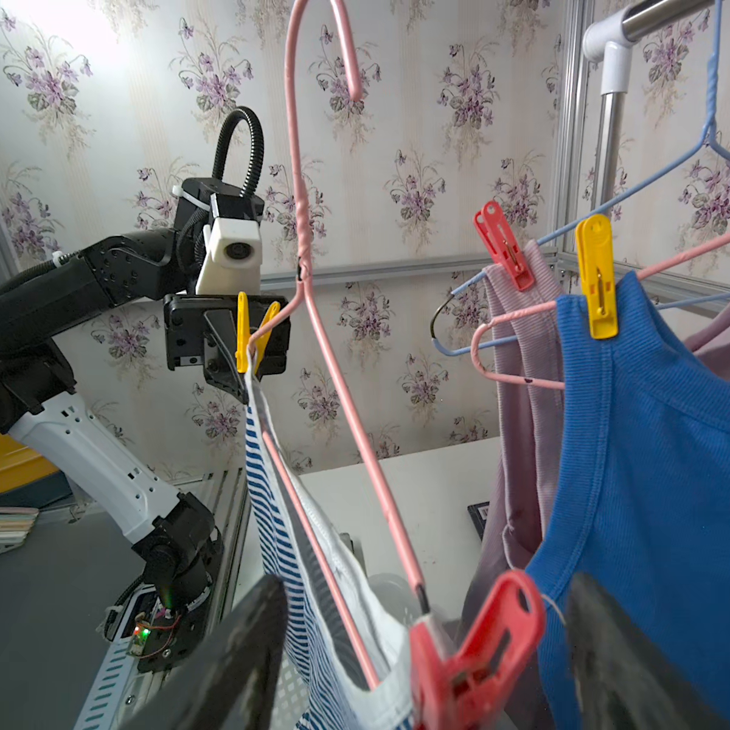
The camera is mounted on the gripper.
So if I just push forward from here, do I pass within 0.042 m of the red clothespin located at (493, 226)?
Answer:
No.
